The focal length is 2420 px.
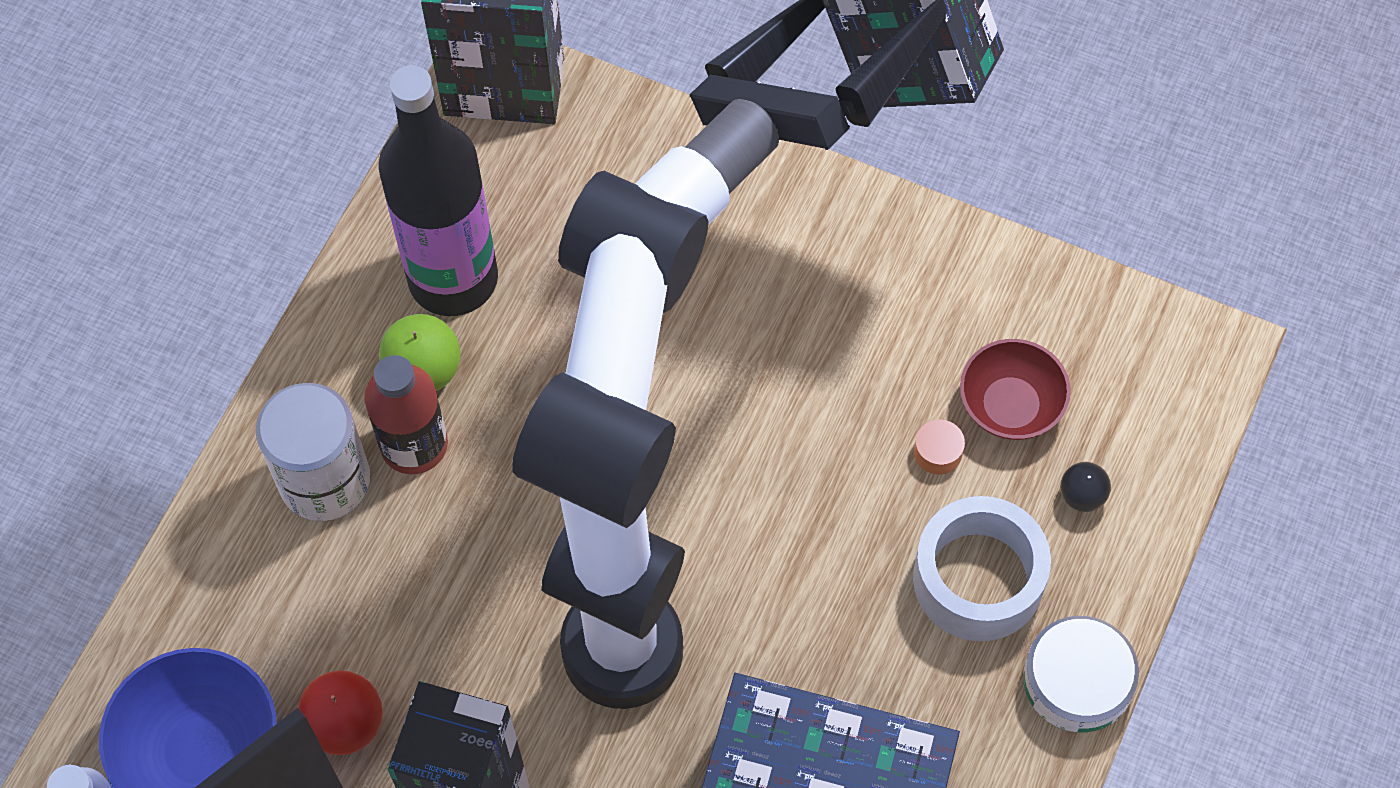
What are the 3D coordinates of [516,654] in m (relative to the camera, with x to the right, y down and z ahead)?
(-0.143, 0.203, 1.881)

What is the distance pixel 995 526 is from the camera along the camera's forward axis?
1898 millimetres

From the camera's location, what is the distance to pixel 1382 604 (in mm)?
2843

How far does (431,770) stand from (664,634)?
275 mm

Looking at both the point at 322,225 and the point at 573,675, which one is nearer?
the point at 573,675

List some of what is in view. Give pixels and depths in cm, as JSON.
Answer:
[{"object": "ball", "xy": [1085, 486], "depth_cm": 189.5}, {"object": "bowl", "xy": [1015, 389], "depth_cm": 196.8}]

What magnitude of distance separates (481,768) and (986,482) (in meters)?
0.518

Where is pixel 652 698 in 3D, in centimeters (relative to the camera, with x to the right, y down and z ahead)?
(-3.6, 23.4, 185.5)

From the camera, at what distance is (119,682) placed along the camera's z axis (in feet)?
6.150

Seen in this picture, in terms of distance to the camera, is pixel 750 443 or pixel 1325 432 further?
pixel 1325 432

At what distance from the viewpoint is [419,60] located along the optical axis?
3.169 metres

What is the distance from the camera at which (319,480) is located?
1.853 m

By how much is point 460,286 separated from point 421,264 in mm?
46

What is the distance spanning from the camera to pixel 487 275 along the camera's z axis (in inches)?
77.96

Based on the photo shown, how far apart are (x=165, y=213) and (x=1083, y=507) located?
5.125 feet

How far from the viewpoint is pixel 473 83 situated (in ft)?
6.668

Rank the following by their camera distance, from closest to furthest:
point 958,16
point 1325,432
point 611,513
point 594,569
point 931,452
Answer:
point 611,513
point 594,569
point 958,16
point 931,452
point 1325,432

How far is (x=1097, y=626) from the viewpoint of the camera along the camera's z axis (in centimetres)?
185.0
